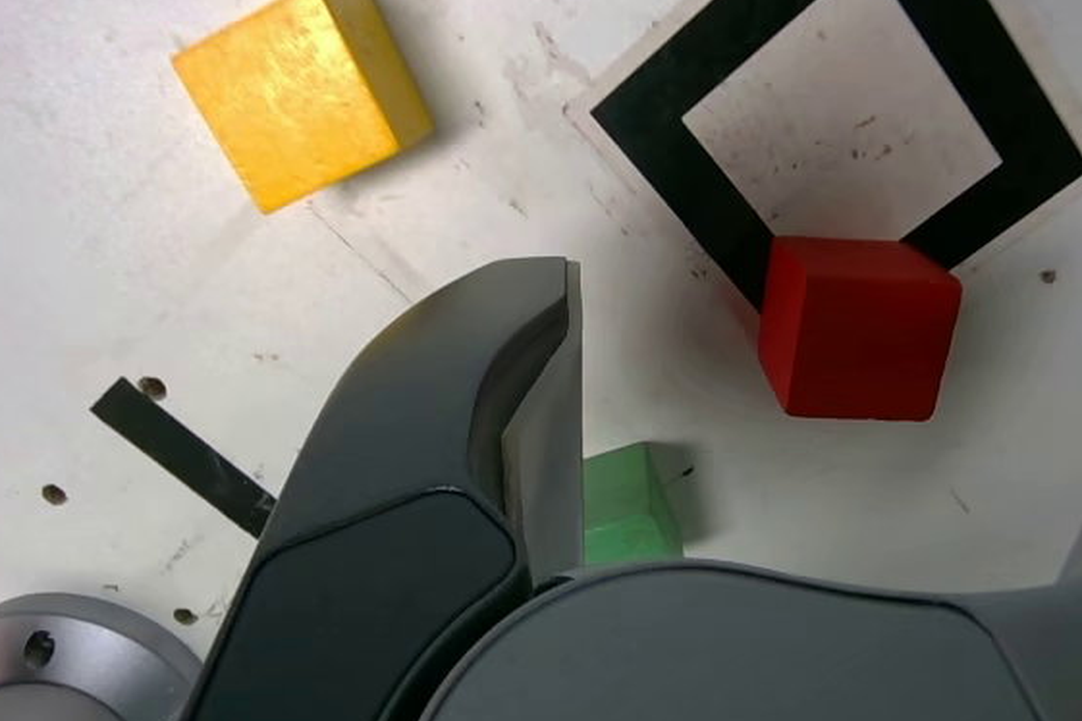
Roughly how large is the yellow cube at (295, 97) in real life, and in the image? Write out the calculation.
Actual size ≈ 5.2 cm
Endpoints: (216, 137), (395, 47)
Apparent size = √((395 - 216)² + (137 - 47)²) = 200 px
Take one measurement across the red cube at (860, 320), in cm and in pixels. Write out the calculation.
Actual size ≈ 5.1 cm
Endpoints: (856, 417), (864, 242)
Apparent size = √((864 - 856)² + (417 - 242)²) = 175 px
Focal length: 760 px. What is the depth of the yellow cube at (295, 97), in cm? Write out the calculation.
Depth = focal length · actual size / apparent size = 760 · 5.2 / 200 = 19.8 cm
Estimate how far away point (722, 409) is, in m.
0.251
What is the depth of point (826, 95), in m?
0.209
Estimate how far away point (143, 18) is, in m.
0.208
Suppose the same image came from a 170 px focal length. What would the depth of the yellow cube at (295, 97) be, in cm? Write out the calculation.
Depth = focal length · actual size / apparent size = 170 · 5.2 / 200 = 4.4 cm
